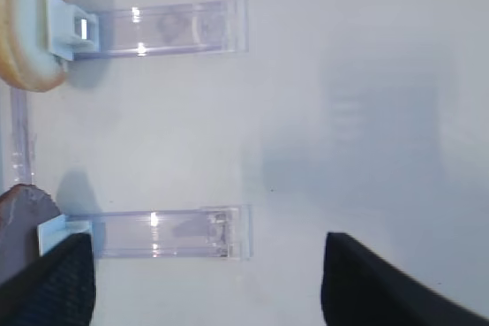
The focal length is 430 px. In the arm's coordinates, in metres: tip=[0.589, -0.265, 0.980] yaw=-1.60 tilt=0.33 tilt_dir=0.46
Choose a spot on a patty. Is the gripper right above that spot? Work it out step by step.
Patty: at (8, 235)
Going straight down, the gripper lands at: (247, 184)
Offset right in the picture: about -0.134 m
Offset up in the picture: about -0.024 m
Picture right, in the arm's axes = (cos(yaw), sin(yaw)) = (cos(-1.60), sin(-1.60)) = (-0.029, -1.000)
Picture up, in the arm's axes = (-sin(yaw), cos(yaw)) = (1.000, -0.029)
Move = offset right * picture right + offset up * picture up = -0.134 * (-0.029, -1.000) + (-0.024) * (1.000, -0.029) = (-0.020, 0.135) m
New position = tip + move = (0.589, -0.265) + (-0.020, 0.135) = (0.569, -0.130) m
Length of the move = sqrt((-0.020)^2 + 0.135^2) = 0.136 m
Lined up (within 0.02 m)? 0.136 >= 0.02, so no
